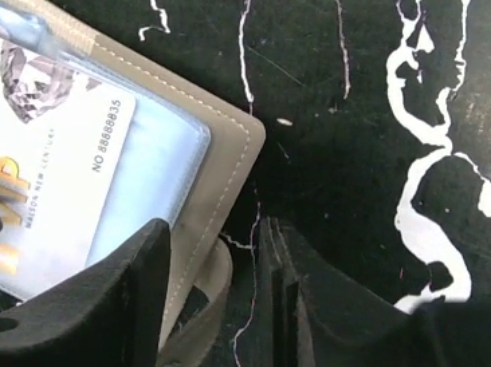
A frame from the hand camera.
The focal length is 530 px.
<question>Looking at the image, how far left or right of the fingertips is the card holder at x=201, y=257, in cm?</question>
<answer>left by 0.5</answer>
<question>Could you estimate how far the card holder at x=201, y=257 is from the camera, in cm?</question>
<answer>17.0</answer>
